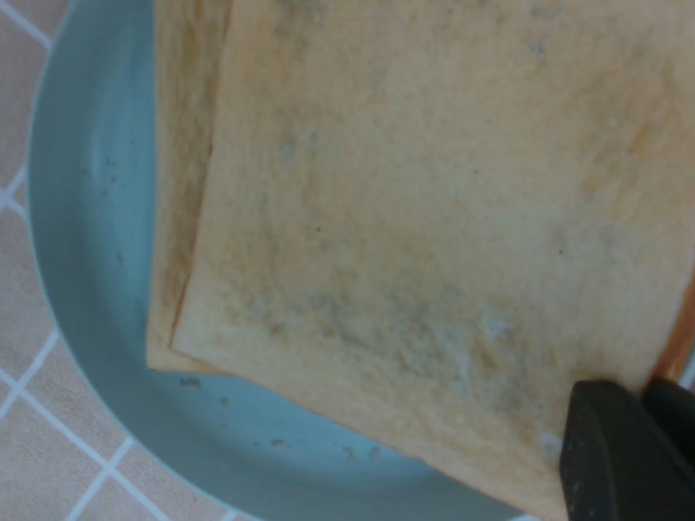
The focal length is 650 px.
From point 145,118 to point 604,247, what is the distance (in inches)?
5.80

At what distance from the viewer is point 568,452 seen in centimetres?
11.3

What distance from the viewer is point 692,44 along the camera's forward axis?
96mm

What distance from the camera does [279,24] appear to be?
0.122 meters

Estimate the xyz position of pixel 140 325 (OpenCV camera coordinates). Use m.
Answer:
(-0.063, 0.020, 0.203)

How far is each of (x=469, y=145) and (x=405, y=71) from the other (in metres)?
0.017

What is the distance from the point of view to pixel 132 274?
0.204m

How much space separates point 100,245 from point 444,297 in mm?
126

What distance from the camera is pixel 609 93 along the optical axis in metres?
0.102

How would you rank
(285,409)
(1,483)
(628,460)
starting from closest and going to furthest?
(628,460), (285,409), (1,483)

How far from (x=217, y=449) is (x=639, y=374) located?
0.429 feet

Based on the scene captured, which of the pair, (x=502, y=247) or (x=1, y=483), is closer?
(x=502, y=247)

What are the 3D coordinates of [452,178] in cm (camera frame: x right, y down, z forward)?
(1.8, -1.4, 11.4)

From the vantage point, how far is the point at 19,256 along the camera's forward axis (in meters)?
0.218

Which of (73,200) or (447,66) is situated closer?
(447,66)

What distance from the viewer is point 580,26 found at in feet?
0.336

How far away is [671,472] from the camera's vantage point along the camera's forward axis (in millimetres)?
88

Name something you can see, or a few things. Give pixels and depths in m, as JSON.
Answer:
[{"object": "round mint-green plate", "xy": [66, 254], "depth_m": 0.201}]
